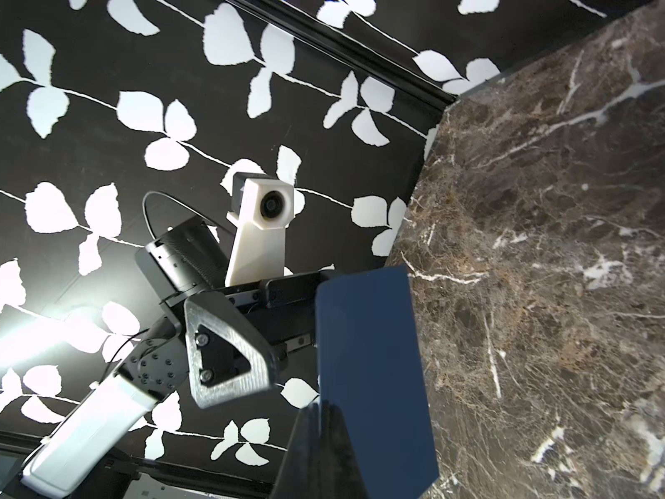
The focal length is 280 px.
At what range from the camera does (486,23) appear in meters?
0.425

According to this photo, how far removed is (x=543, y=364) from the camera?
0.883 feet

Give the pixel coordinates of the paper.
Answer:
(370, 366)

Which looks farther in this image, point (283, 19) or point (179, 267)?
point (283, 19)

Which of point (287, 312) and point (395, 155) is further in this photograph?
point (395, 155)

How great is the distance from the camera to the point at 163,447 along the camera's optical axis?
2.244 feet

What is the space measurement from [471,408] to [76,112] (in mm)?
808

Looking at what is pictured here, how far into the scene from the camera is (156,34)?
0.529 meters

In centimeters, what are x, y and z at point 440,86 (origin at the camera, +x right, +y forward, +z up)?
(22.4, 60.9, 31.8)

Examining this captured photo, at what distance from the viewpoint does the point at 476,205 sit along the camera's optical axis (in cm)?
42.6

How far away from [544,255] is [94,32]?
0.802 metres

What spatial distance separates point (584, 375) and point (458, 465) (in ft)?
0.532

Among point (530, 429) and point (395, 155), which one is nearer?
point (530, 429)

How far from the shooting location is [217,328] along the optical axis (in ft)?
0.480

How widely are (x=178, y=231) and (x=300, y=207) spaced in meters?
0.409

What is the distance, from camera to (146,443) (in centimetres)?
67.4

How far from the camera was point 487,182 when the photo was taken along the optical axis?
41.8cm

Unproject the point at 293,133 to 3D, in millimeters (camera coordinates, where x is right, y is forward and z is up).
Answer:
(-88, 609, 235)
